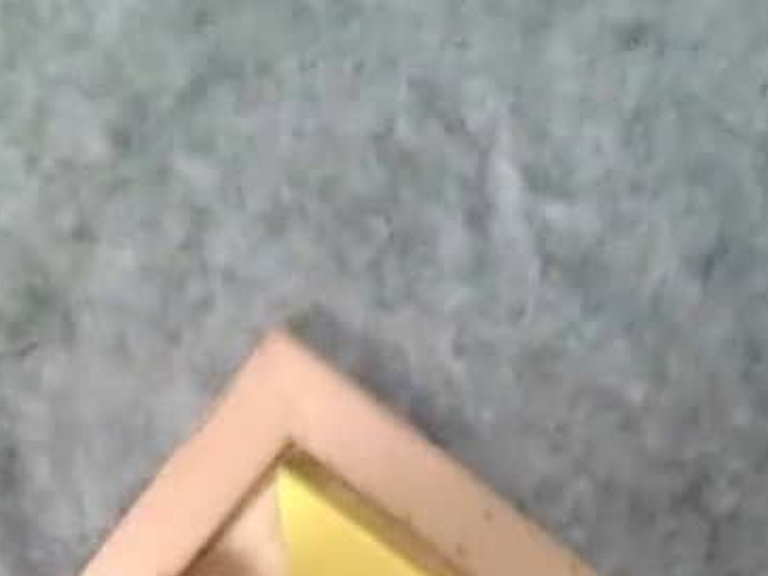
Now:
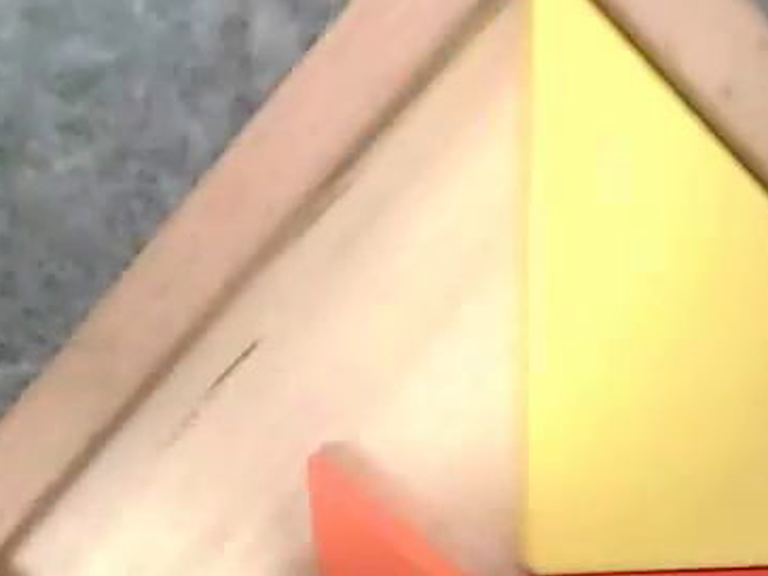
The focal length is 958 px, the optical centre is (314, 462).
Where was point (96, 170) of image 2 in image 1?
out of view
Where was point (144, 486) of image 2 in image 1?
out of view
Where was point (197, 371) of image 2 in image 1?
out of view
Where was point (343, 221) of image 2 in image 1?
out of view
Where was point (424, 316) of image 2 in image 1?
out of view
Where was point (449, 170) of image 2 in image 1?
out of view
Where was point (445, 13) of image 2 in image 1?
out of view
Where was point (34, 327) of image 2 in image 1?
out of view
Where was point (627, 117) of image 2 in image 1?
out of view
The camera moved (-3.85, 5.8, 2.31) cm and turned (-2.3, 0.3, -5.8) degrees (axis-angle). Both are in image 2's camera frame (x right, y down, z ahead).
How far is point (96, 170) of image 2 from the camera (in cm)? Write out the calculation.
In image 1: out of view, so can't triangulate
Depth ≈ 11.8 cm
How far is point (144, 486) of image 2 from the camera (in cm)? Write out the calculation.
In image 1: out of view, so can't triangulate
Depth ≈ 12.7 cm
